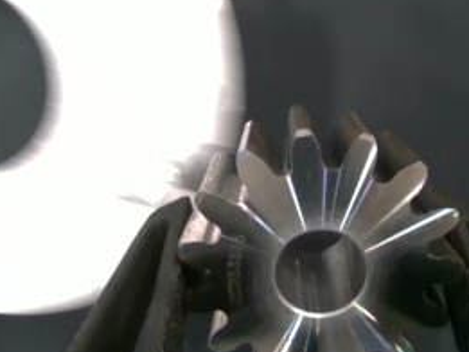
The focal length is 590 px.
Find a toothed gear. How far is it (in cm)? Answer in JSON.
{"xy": [308, 236], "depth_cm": 10.2}
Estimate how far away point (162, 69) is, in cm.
16.1
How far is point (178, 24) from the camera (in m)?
0.158
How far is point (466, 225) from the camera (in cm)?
10.6
